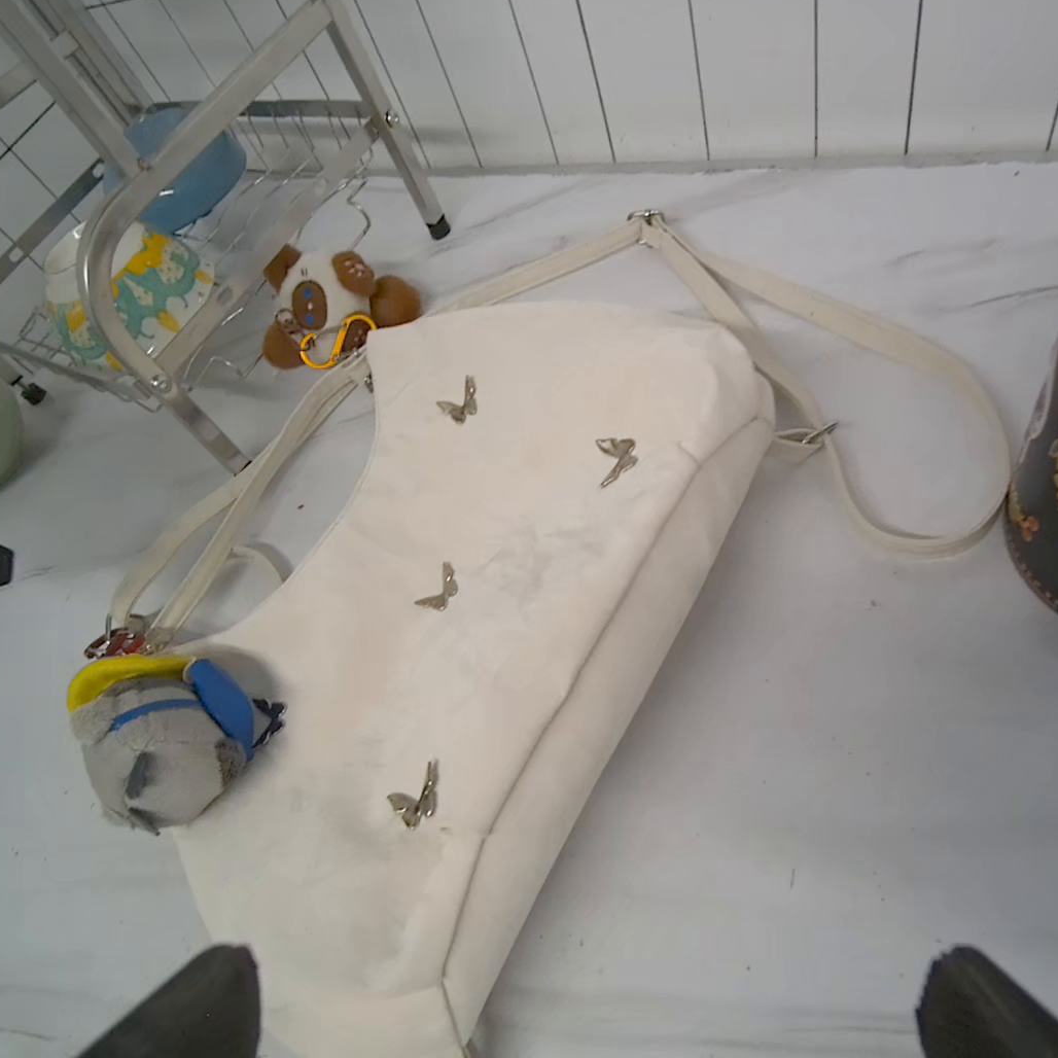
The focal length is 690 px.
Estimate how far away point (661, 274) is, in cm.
44.1
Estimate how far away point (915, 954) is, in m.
0.239
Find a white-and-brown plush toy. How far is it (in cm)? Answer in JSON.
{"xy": [325, 286], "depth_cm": 47.1}
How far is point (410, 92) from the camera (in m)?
0.563
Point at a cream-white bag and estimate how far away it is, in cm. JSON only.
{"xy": [456, 646], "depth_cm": 32.2}
